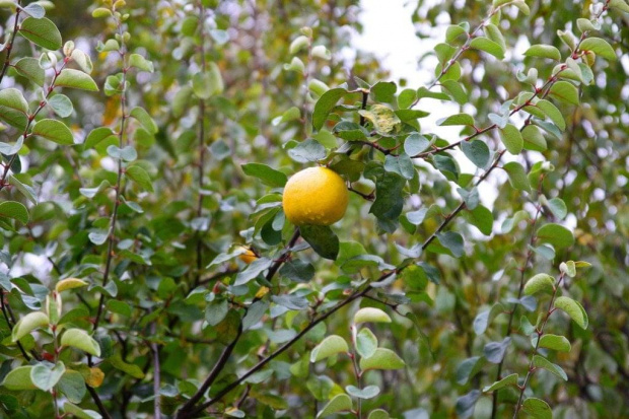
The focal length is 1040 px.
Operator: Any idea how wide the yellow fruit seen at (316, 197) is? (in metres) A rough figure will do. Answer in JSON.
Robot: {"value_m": 0.07}
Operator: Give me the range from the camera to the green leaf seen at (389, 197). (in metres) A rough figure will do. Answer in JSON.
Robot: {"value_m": 1.11}
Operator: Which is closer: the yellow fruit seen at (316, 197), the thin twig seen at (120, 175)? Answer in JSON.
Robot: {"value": "yellow fruit"}
